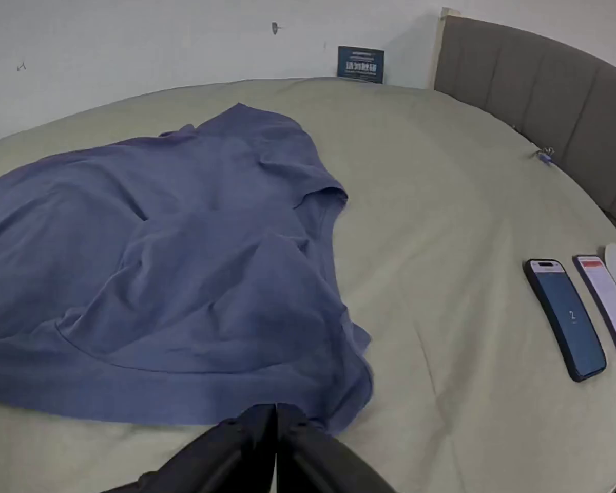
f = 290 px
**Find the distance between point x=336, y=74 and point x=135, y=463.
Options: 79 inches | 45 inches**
45 inches

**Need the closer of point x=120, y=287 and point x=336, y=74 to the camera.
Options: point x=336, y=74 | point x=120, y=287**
point x=120, y=287

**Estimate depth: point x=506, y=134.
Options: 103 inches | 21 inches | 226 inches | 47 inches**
21 inches

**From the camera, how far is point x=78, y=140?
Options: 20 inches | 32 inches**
20 inches

